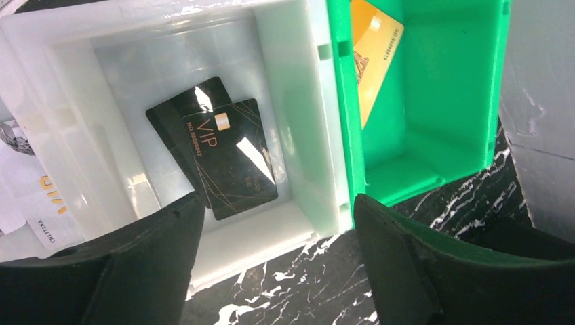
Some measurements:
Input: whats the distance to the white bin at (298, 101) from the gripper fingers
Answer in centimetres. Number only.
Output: 5.9
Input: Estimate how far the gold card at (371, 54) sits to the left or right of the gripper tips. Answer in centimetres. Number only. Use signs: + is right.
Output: +7.3
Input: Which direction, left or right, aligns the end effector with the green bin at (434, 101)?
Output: right
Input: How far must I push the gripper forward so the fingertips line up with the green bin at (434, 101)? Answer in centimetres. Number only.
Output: 10.4
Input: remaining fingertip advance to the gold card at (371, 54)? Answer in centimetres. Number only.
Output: 13.1
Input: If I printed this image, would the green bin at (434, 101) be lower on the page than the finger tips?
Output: no
